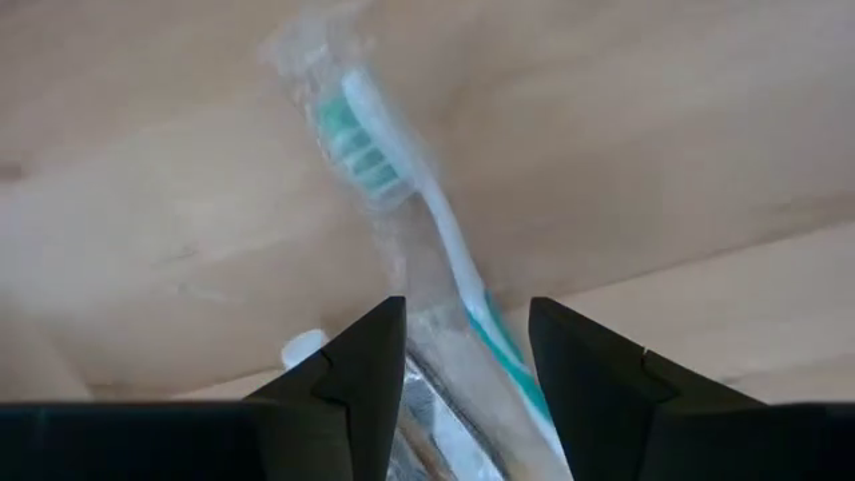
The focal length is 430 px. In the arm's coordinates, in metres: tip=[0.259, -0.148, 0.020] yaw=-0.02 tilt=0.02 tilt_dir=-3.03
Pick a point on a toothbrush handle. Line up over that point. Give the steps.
Toothbrush handle: at (500, 344)
Going straight down, the gripper lands at: (464, 272)
Error right in the image: about 0.013 m
Error up in the image: about -0.026 m
Image right, in the arm's axes = (cos(yaw), sin(yaw)) = (cos(-0.02), sin(-0.02)) = (1.000, -0.020)
Image up, in the arm's axes = (-sin(yaw), cos(yaw)) = (0.020, 1.000)
Move = error right * image right + error up * image up = 0.013 * (1.000, -0.020) + (-0.026) * (0.020, 1.000) = (0.012, -0.026) m
New position = tip + move = (0.259, -0.148) + (0.012, -0.026) = (0.271, -0.174) m
Distance to move = sqrt(0.012^2 + (-0.026)^2) = 0.029 m
Lined up before moving (within 0.02 m)? 0.029 >= 0.02, so no
